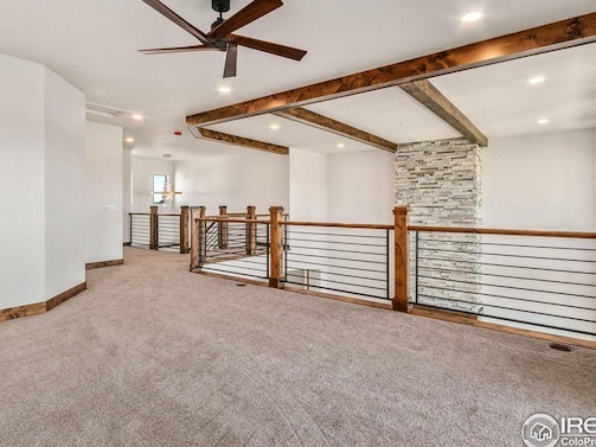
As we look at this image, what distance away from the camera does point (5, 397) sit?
2038mm

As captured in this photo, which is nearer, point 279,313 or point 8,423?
point 8,423

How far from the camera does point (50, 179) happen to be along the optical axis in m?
3.79

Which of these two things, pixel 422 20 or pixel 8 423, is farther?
pixel 422 20

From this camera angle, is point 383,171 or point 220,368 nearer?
point 220,368

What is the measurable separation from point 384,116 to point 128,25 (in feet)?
13.7

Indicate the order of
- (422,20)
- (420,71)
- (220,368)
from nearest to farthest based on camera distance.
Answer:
(220,368) → (422,20) → (420,71)

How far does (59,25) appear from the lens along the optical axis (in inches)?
112

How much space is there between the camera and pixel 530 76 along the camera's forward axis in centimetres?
414

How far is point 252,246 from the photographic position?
799cm

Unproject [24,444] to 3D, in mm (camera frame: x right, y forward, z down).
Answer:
(-1284, 1638, 1032)

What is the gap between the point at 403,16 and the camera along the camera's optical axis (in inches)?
112

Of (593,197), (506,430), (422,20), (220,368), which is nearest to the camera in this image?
(506,430)

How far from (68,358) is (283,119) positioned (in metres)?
4.69

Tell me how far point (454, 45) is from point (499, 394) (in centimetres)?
296

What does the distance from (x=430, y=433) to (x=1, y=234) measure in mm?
4025

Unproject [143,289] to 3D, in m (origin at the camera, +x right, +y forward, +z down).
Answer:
(-2.06, 4.68, 0.88)

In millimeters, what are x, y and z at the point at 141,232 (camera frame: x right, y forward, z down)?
(-4365, 9776, 258)

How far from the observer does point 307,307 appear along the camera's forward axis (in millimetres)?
3868

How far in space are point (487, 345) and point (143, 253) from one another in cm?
738

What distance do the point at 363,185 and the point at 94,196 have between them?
6111mm

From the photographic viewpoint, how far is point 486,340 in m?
2.96

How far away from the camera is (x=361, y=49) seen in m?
3.43
